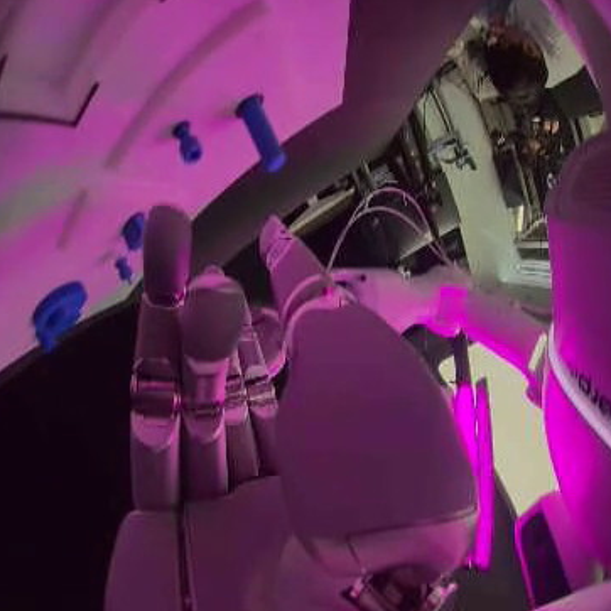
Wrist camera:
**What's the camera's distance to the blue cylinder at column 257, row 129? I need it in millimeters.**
130

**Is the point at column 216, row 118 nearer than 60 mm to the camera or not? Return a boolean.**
false

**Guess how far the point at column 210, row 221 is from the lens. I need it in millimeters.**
318

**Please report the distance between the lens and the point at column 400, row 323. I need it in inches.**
16.4

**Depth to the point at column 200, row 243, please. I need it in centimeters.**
37.7

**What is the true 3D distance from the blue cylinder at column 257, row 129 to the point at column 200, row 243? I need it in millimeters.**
292

